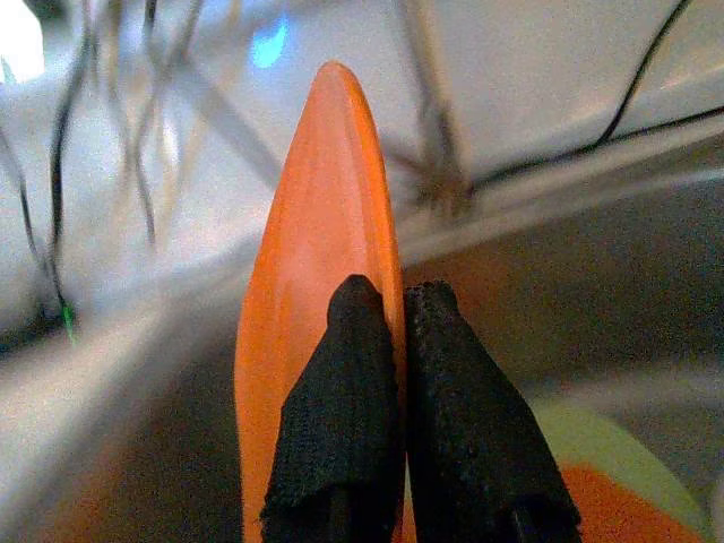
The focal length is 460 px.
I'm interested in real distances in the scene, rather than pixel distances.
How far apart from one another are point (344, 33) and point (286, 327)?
28.2cm

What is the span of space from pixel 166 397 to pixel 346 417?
0.881 feet

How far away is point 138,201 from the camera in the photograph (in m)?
0.43

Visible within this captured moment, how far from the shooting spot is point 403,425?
0.232 ft

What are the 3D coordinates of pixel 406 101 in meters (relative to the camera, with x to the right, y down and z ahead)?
(0.041, -0.147, 0.398)

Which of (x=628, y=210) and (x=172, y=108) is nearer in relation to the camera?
(x=628, y=210)

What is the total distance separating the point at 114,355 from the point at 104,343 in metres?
0.04

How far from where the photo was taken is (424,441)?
0.216 ft

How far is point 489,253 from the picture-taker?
0.34 meters

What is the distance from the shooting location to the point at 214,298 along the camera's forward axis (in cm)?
38.9

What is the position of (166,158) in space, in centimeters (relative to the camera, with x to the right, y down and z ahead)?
(-17.9, -10.0, 41.4)

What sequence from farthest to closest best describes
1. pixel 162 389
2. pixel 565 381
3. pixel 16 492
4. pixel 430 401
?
pixel 565 381, pixel 162 389, pixel 16 492, pixel 430 401

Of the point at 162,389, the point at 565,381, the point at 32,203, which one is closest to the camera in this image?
the point at 162,389

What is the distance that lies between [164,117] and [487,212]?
292 mm

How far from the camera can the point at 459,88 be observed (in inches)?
15.56

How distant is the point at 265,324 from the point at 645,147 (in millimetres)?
332

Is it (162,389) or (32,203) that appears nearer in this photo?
(162,389)

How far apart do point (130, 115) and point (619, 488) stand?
46.7 centimetres

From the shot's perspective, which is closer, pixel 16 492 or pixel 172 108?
pixel 16 492

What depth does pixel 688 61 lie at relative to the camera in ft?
1.24

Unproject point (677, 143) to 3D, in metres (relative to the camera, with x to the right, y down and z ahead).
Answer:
(0.247, -0.097, 0.347)

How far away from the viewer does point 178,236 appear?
45.1 centimetres

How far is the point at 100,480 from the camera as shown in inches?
9.13
